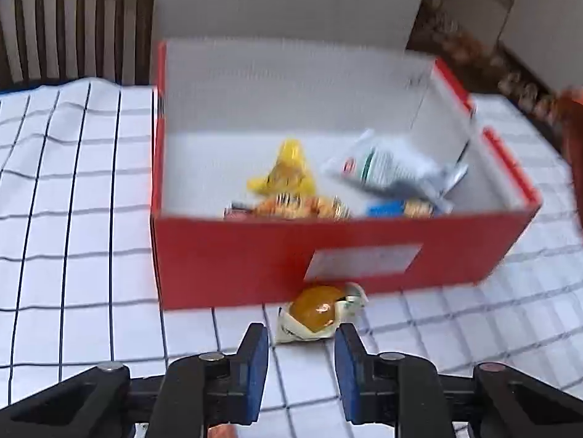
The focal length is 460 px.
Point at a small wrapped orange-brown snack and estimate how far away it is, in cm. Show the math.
Location: (318, 309)
Endpoints: (278, 316), (362, 309)
Size in the image = √((362 - 278)² + (316 - 309)²) = 84 px
Real size ≈ 6.0 cm
Distance = focal length × real size / size in the image = 460 × 6.0 / 84 = 32.9 cm
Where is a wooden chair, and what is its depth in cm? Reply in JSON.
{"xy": [68, 10], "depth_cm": 90.4}
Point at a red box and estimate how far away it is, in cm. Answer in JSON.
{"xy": [243, 251], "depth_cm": 27.4}
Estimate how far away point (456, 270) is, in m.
0.357
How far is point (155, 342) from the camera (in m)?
0.303
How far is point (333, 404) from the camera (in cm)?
29.7
